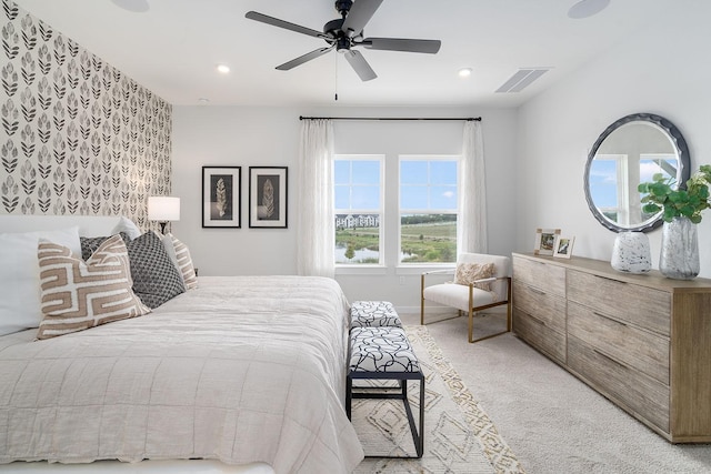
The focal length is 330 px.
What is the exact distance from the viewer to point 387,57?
10.1 feet

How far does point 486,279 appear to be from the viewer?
3.67 metres

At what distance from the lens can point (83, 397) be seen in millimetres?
1118

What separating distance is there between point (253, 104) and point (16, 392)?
3.93 m

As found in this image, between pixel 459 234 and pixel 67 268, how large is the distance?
4.02m

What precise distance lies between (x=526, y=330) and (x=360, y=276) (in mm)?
2038

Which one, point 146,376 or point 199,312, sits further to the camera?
point 199,312

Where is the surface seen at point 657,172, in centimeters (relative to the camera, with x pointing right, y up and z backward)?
(224, 48, -246)

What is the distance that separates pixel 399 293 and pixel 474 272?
3.48 ft

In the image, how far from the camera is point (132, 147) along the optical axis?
11.9 feet

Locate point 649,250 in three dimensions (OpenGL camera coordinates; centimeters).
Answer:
(203, -9, -229)

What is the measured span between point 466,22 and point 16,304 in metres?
3.31

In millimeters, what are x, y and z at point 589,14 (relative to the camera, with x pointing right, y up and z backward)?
(1704, 1619, -2414)

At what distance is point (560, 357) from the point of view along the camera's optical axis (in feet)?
9.32

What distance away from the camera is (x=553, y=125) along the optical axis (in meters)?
3.70

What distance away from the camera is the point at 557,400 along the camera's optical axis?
7.65ft

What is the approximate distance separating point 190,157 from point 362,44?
313 cm

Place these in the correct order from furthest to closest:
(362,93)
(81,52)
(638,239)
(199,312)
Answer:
(362,93)
(81,52)
(638,239)
(199,312)

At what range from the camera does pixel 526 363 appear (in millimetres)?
2943

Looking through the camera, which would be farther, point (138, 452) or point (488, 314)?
point (488, 314)

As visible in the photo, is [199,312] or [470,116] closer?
[199,312]

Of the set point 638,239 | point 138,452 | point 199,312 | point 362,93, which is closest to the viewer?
point 138,452

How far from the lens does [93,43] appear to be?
9.39 ft
